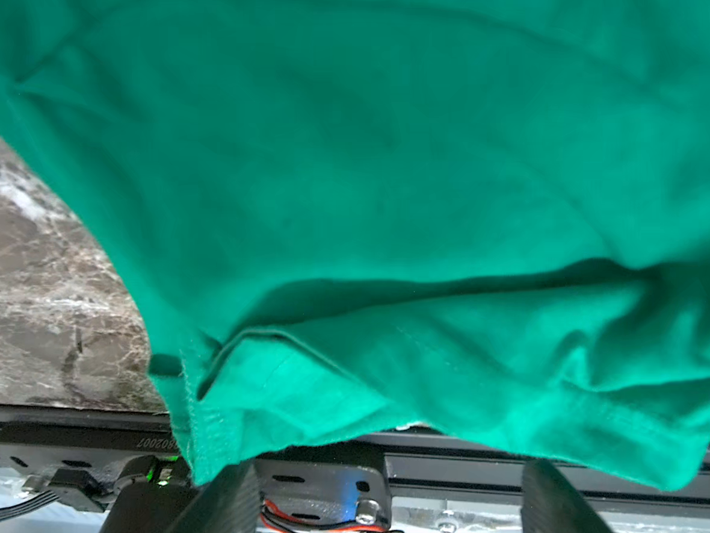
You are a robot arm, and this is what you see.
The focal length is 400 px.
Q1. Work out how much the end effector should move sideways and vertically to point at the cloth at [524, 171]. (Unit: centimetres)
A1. 3.2 right, then 6.2 up

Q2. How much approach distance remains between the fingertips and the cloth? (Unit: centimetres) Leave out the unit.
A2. 2.7

